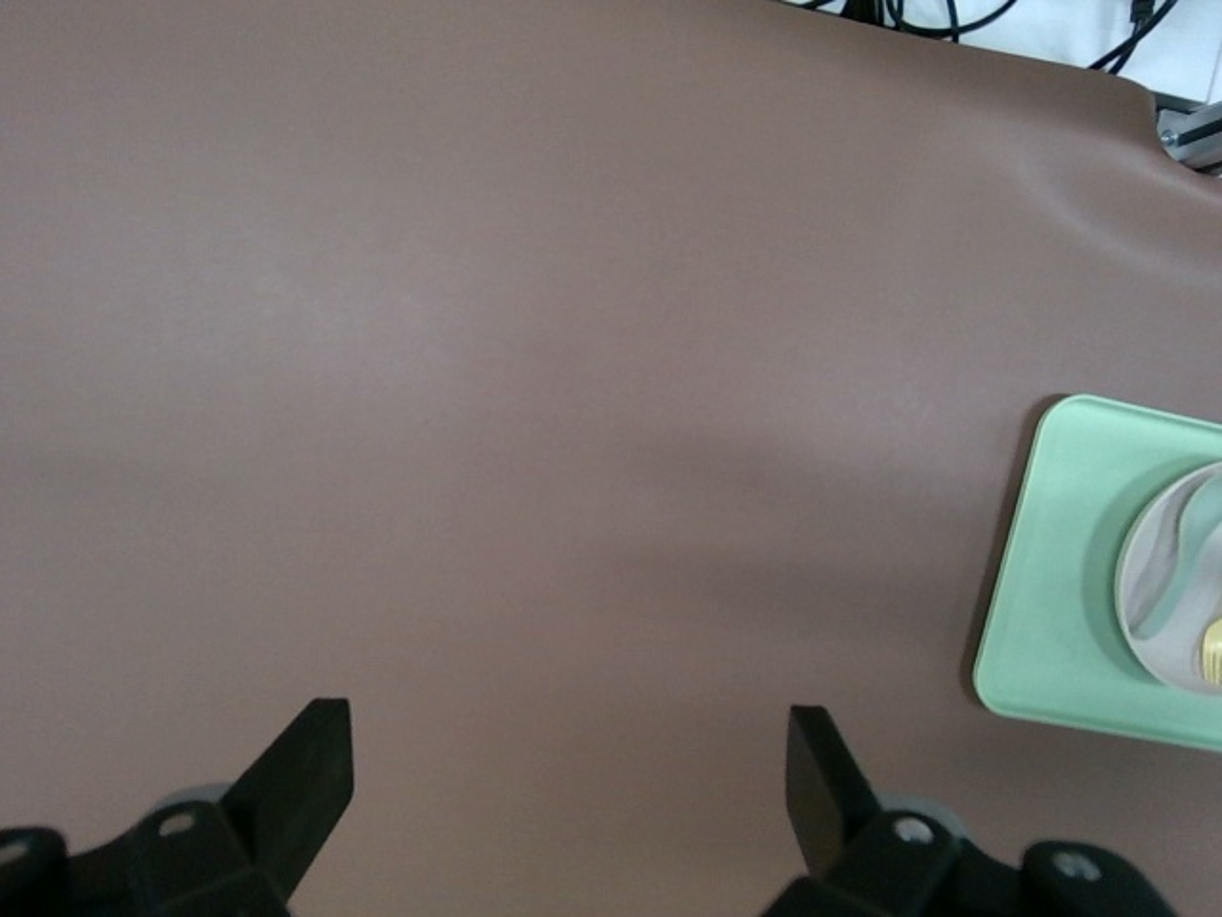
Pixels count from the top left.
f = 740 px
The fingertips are 39.2 cm off the tabletop.
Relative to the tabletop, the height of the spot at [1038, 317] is 0.0 cm.
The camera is 54.9 cm above the tabletop.
